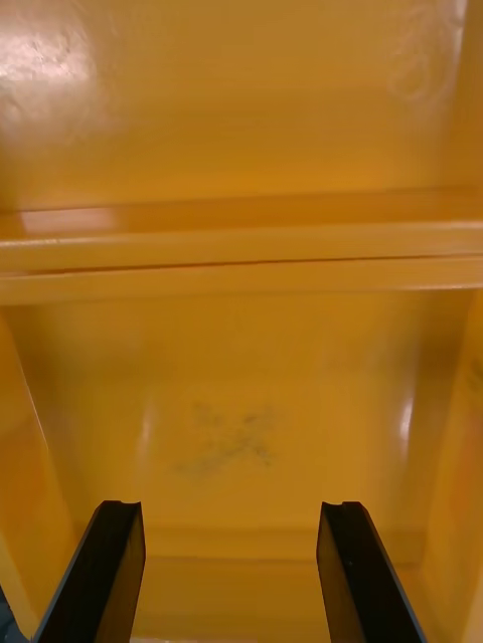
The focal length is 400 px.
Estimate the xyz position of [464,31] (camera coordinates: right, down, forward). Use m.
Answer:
(0.110, -0.138, 0.187)

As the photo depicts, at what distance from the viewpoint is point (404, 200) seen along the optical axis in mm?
207

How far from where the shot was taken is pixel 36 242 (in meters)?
0.178

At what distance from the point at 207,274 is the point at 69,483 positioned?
24.6 cm

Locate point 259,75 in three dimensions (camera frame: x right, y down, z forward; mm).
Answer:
(13, -124, 199)

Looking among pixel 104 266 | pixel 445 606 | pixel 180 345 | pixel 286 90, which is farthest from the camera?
pixel 445 606

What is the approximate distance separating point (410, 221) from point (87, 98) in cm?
17.5

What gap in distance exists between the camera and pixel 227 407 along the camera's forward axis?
282mm

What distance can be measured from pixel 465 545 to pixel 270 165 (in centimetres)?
26.9

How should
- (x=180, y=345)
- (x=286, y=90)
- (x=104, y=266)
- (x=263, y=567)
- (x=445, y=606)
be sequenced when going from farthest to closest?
(x=263, y=567) → (x=445, y=606) → (x=180, y=345) → (x=286, y=90) → (x=104, y=266)

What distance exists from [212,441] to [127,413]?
6.6 cm

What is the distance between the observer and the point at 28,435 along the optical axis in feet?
0.961

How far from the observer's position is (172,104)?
207mm

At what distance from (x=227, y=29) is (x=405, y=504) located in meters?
0.342

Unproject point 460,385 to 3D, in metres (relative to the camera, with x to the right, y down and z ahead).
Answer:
(0.150, 0.042, 0.259)

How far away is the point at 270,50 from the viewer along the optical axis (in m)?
0.194

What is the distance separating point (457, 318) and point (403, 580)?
0.237m

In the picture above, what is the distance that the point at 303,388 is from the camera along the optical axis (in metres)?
0.272

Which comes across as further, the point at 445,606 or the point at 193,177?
the point at 445,606

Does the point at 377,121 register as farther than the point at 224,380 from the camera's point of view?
No

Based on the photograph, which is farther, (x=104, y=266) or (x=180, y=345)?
(x=180, y=345)

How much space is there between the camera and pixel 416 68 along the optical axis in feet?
0.637

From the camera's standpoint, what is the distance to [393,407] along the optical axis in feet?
0.902
